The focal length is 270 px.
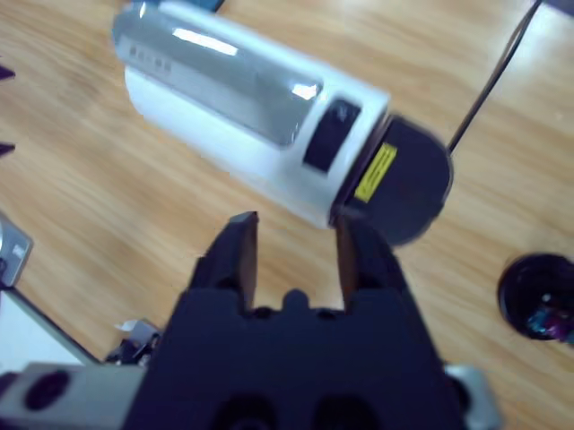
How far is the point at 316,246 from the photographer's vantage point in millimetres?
392

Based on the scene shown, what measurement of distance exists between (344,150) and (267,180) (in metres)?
0.062

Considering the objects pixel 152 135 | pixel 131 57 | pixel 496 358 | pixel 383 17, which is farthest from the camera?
pixel 152 135

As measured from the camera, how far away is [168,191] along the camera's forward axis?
1.426 feet

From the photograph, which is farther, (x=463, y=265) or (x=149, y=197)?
(x=149, y=197)

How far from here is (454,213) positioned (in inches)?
14.28

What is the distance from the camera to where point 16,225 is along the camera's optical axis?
481 mm

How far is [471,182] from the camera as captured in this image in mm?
360

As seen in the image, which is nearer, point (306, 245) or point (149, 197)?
point (306, 245)

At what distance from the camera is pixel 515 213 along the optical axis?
13.77 inches

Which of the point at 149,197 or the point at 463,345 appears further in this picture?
the point at 149,197

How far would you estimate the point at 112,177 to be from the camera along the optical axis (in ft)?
1.482

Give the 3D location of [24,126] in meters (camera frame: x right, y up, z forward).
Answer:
(-0.514, 0.193, 0.489)

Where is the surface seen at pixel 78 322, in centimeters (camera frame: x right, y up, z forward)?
(-37.0, -16.4, 45.1)

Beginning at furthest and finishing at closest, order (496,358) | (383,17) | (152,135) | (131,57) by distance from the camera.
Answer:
(152,135) → (383,17) → (496,358) → (131,57)

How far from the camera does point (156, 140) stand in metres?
0.443

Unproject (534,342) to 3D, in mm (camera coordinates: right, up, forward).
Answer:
(316, -151, 340)

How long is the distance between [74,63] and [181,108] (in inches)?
18.80

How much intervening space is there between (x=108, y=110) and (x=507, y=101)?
624mm

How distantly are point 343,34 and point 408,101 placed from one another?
145mm

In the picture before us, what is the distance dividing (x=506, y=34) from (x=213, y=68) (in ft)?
1.383

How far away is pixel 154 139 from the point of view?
44.3 centimetres
